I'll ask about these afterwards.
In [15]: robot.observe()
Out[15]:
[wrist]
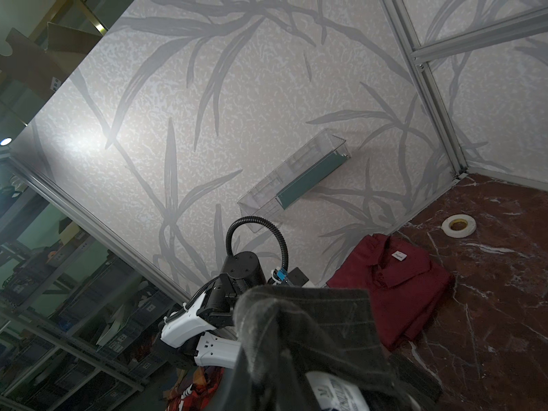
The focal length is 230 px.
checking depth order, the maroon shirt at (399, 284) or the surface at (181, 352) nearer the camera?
the surface at (181, 352)
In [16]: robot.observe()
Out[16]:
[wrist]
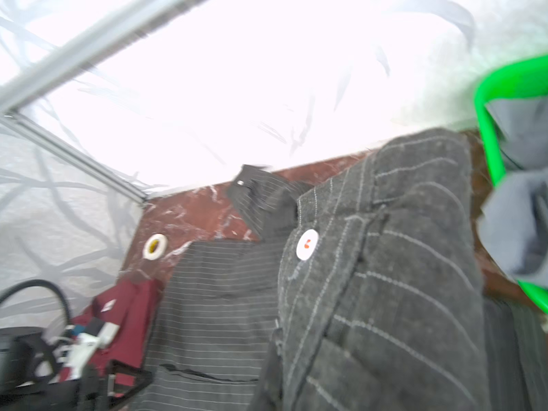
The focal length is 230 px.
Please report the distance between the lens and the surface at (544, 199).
~25.4 centimetres
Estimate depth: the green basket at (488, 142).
~31.4 centimetres
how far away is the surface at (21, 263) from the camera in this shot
~59.8 centimetres
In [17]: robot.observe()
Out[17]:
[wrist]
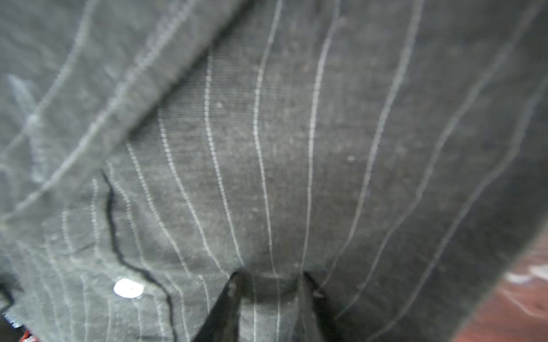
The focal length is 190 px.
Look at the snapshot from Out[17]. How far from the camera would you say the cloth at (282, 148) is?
~6.8 centimetres
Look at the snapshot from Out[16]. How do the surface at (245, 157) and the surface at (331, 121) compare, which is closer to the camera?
the surface at (331, 121)
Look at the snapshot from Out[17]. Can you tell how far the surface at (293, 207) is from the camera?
~7.7 centimetres
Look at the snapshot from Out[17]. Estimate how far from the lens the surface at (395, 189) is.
~6.9 centimetres
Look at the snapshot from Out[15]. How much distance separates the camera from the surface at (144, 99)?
~61.0 centimetres
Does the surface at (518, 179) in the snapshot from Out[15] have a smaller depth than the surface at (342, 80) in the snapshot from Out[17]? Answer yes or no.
no
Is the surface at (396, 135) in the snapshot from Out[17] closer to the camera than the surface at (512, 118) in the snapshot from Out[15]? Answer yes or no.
yes
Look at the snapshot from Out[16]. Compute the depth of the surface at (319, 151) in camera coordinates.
~58.6 centimetres
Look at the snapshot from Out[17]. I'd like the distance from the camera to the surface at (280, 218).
~7.9 centimetres
